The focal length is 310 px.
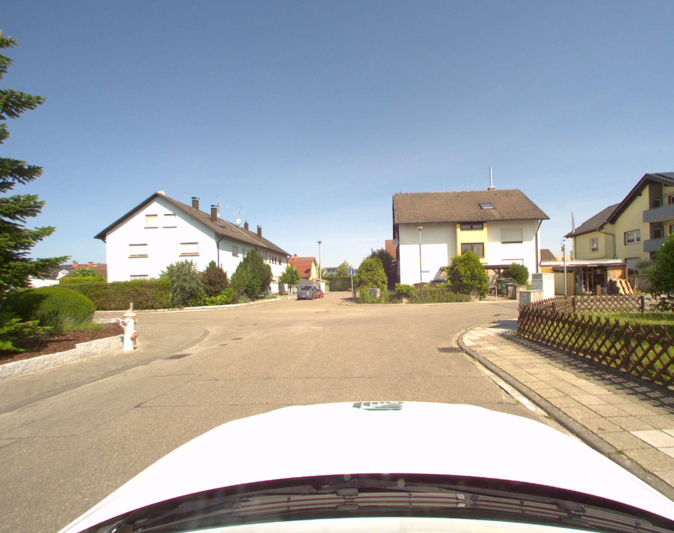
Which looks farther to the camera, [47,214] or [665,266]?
[47,214]

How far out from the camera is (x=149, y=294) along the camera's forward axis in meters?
23.7

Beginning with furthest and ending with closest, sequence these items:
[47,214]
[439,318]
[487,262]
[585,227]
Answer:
[585,227] > [487,262] > [439,318] > [47,214]

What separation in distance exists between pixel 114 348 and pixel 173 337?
1.82 meters

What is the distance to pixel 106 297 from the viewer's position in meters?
24.3

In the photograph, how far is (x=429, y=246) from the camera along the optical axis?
28.2 m

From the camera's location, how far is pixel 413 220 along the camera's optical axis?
27.9 m

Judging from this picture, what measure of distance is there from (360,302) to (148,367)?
59.4ft

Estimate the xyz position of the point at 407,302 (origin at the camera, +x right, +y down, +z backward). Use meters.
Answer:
(4.99, 2.46, -21.33)

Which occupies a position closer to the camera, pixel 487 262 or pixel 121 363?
pixel 121 363

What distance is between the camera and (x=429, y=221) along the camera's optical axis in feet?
89.8

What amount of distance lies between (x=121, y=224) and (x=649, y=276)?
1453 inches

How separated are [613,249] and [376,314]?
3295 centimetres

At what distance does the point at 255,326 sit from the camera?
12618mm

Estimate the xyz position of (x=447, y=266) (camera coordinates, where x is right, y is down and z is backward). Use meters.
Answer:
(9.41, 0.04, -25.53)

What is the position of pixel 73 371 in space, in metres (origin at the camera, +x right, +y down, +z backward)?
(-4.90, 1.98, -6.48)

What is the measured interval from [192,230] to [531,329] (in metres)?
30.0

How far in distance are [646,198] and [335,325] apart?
114 ft

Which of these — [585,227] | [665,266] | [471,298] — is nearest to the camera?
[665,266]

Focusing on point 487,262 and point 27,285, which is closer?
point 27,285

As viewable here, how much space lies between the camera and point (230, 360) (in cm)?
687

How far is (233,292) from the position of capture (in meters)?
27.9

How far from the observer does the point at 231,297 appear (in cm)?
2743
